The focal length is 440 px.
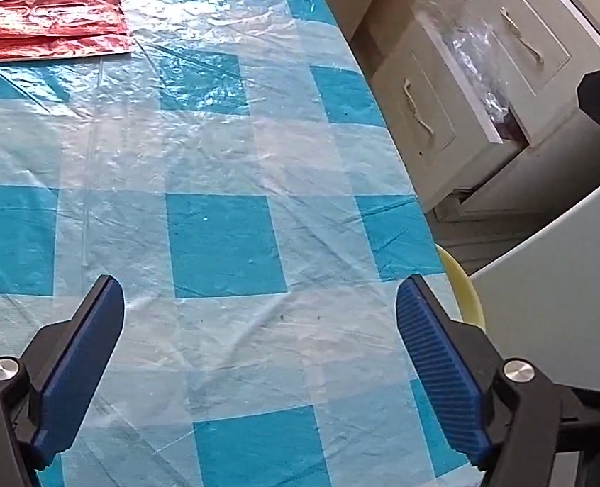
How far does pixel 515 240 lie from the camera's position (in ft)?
3.379

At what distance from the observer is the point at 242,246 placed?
21.8 cm

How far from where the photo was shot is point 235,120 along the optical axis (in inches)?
9.98

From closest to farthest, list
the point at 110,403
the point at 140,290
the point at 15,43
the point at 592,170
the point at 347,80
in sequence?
the point at 110,403, the point at 140,290, the point at 15,43, the point at 347,80, the point at 592,170

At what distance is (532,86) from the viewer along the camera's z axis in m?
0.635

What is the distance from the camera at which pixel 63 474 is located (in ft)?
0.449

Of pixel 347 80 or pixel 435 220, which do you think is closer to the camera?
pixel 347 80

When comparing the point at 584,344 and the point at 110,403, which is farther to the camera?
the point at 584,344

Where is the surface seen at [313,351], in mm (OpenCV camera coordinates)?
(7, 52, 206)

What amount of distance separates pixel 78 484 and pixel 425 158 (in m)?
0.750

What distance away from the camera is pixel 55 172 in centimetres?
19.2

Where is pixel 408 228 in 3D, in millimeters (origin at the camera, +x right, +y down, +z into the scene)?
(67, -8, 267)

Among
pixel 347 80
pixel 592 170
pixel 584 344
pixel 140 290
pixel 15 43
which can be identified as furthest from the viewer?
pixel 592 170

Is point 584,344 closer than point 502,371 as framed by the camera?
No

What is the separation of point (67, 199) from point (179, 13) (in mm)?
173

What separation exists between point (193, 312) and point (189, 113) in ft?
0.392

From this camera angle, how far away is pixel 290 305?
0.214 meters

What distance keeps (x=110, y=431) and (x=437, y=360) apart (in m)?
0.130

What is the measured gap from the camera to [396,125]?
84.0 cm

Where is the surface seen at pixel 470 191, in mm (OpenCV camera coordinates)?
(340, -93, 819)

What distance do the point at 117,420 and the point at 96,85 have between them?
0.183 meters

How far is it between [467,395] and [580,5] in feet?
2.375

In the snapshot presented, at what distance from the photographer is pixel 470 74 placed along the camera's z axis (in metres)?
0.668
